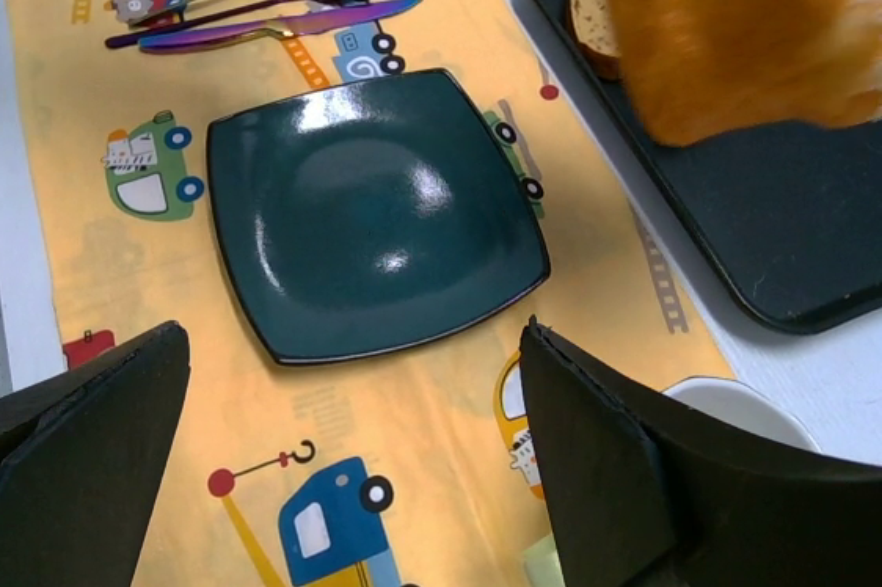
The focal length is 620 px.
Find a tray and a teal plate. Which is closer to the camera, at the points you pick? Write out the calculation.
Tray: at (779, 201), depth ≈ 41.3 cm
Teal plate: at (377, 229), depth ≈ 37.1 cm
Comparison: 37.1 < 41.3
Closer: teal plate
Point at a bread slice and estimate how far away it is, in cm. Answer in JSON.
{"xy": [590, 24], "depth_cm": 44.5}
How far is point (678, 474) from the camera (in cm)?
7.5
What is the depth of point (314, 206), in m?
0.375
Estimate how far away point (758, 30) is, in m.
0.202
